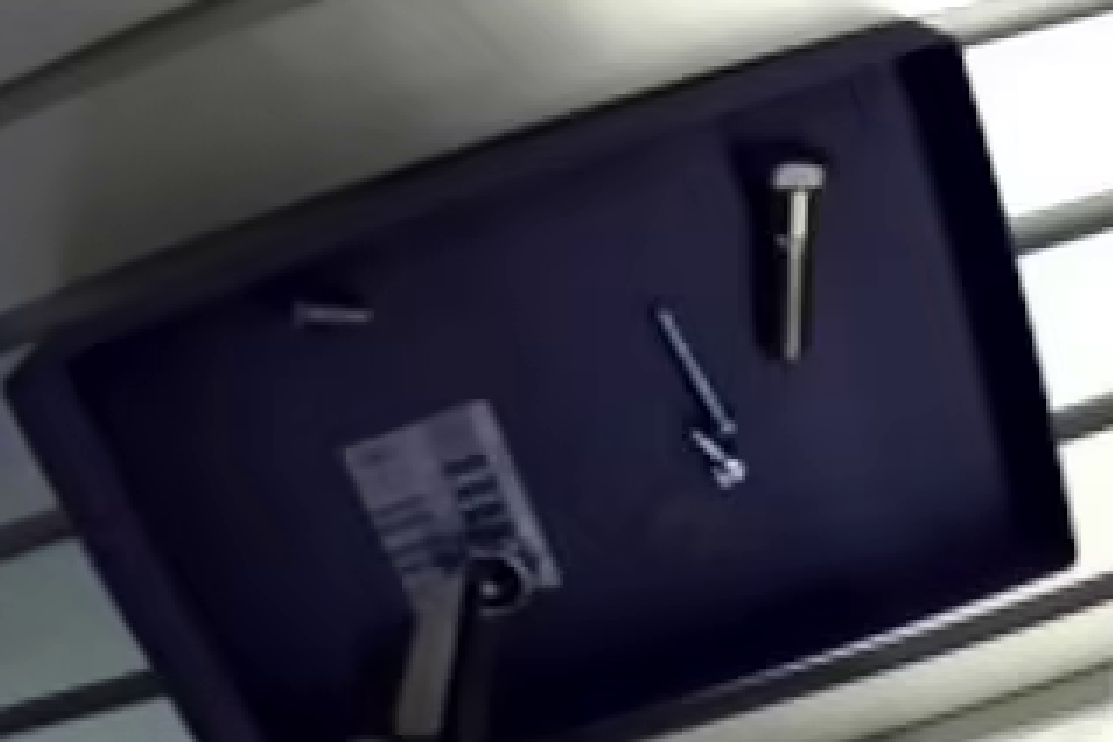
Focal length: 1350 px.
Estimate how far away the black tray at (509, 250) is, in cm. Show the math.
True size ≈ 20.9 cm
Opposite edges: (104, 573), (1021, 304)
Apparent size = √((1021 − 104)² + (573 − 304)²) = 956 px
Distance from the camera = focal length × true size / apparent size = 1350 × 20.9 / 956 = 29.5 cm
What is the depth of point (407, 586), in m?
0.32
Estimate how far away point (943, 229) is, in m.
0.28
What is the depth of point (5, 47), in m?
0.27
